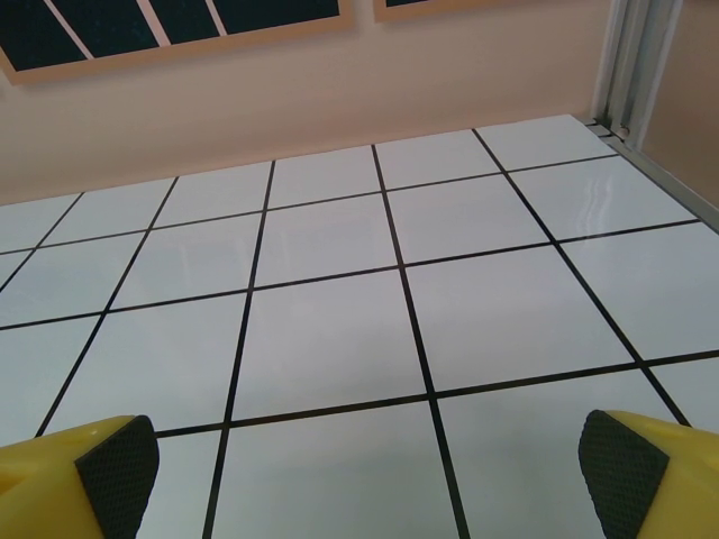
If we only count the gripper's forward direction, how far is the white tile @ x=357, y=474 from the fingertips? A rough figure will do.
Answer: 6 cm.
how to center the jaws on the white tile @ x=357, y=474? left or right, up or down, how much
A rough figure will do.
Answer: 0 cm left; 9 cm down.
